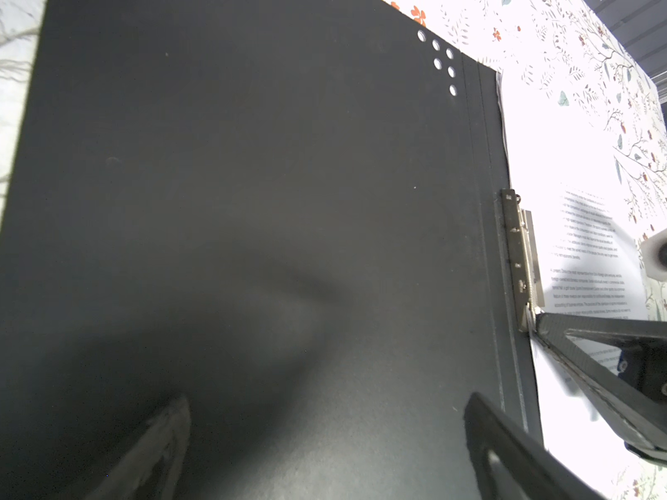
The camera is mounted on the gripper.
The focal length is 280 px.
Now find how far the metal clip seen at [518, 255] is from the surface at [362, 106].
Options: 22.7 cm | 14.9 cm
14.9 cm
I'd like to know the distance between the surface at [280, 62] and the surface at [72, 40].
Options: 30.7 cm | 60.0 cm | 8.0 cm | 15.7 cm
8.0 cm
How far is the metal clip seen at [518, 255] from where the picture was taken?
Options: 20.6 cm | 42.5 cm
20.6 cm
Is the surface at [375, 301] further back in the scene than the surface at [631, 96]?
Options: No | Yes
No
How far does the surface at [631, 96] sit from the surface at [461, 77]?
Options: 20.7 cm | 44.1 cm | 94.0 cm
44.1 cm
Can you tell me whether the surface at [72, 40] or the surface at [461, 77] is closer to the camera?
Options: the surface at [461, 77] | the surface at [72, 40]
the surface at [72, 40]
How far apart, point to point, are the surface at [118, 201] and the surface at [375, 301]?
Options: 11.4 cm | 7.3 cm
11.4 cm
